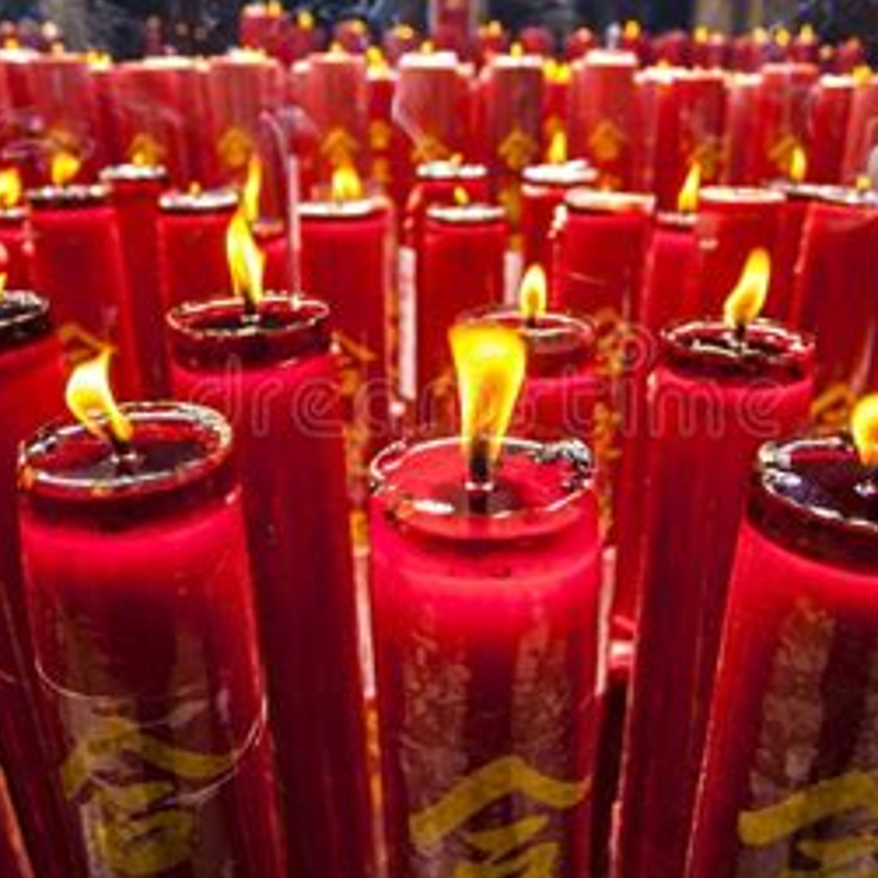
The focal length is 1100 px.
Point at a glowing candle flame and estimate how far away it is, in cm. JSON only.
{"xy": [487, 390], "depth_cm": 37.8}
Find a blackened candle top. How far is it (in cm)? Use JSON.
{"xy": [865, 508], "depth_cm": 35.1}
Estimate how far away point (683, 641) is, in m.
0.519
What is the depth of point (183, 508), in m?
0.359
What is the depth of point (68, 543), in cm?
35.4
